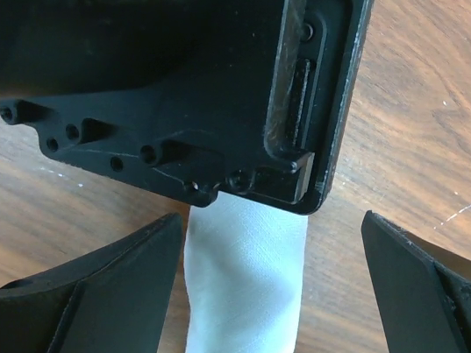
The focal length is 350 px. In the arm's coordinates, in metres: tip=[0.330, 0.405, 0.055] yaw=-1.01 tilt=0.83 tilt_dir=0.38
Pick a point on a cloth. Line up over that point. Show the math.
Cloth: pixel (245, 245)
Where the gripper would land: (258, 207)
Error right in the picture ≈ -0.009 m
Error up in the picture ≈ -0.016 m
Picture right, in the arm's axes = (cos(yaw), sin(yaw)) = (cos(-1.01), sin(-1.01)) = (0.532, -0.847)
Picture up, in the arm's axes = (-sin(yaw), cos(yaw)) = (0.847, 0.532)
Move = error right × picture right + error up × picture up = -0.009 × (0.532, -0.847) + (-0.016) × (0.847, 0.532) = (-0.018, -0.001) m
Goal = tip + move = (0.330, 0.405) + (-0.018, -0.001) = (0.312, 0.404) m
Length of the move = √((-0.018)² + (-0.001)²) = 0.018 m
Already lined up (within 0.02 m)? 0.018 < 0.02, so yes
